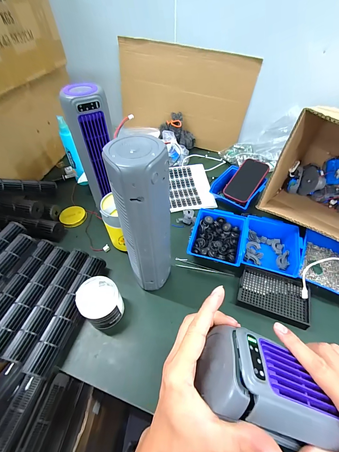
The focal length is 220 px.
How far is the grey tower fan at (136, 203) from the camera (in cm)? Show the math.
Edges: (122, 136), (161, 287)
Real size across the view ≈ 27.5 cm
Size in pixels = sqrt((161 - 122)^2 + (287 - 136)^2) = 156 px
Depth = focal length * real size / size in pixels = 220 * 27.5 / 156 = 38.8 cm
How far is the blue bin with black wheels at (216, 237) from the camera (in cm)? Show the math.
Edges: (189, 236), (242, 250)
Real size across the view ≈ 12.9 cm
Size in pixels = sqrt((242 - 189)^2 + (250 - 236)^2) = 55 px
Depth = focal length * real size / size in pixels = 220 * 12.9 / 55 = 51.6 cm
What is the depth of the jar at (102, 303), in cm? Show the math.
Edges: (100, 275), (100, 330)
Real size across the view ≈ 10.5 cm
Size in pixels = 330 - 275 = 55 px
Depth = focal length * real size / size in pixels = 220 * 10.5 / 55 = 42.0 cm
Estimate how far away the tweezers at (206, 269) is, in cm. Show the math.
Edges: (174, 261), (233, 274)
Real size across the view ≈ 14.1 cm
Size in pixels = sqrt((233 - 174)^2 + (274 - 261)^2) = 60 px
Depth = focal length * real size / size in pixels = 220 * 14.1 / 60 = 51.7 cm
